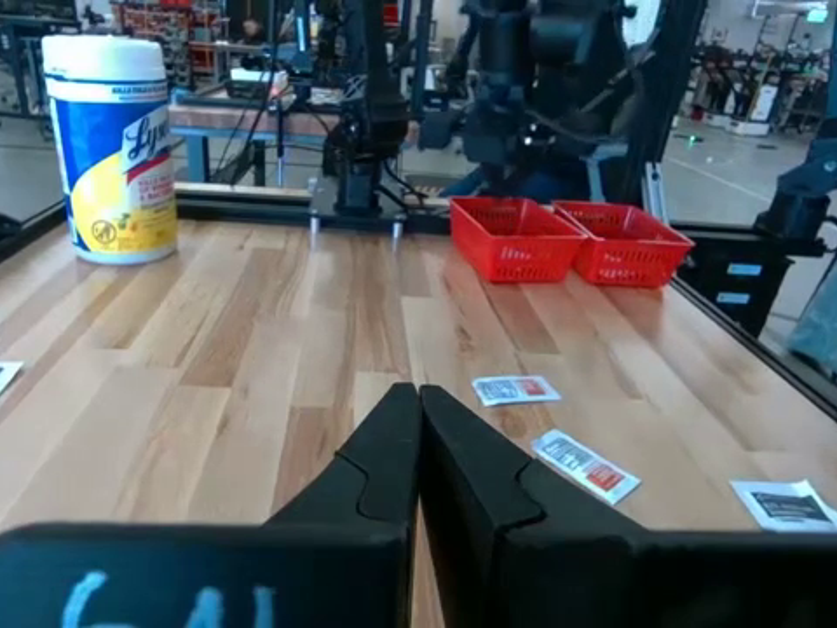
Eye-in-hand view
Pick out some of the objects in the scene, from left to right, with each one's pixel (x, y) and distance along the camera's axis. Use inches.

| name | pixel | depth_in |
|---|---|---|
| blue yellow wipes canister | [108, 95] | 20.1 |
| white packet | [492, 391] | 16.7 |
| red plastic basket | [625, 246] | 23.5 |

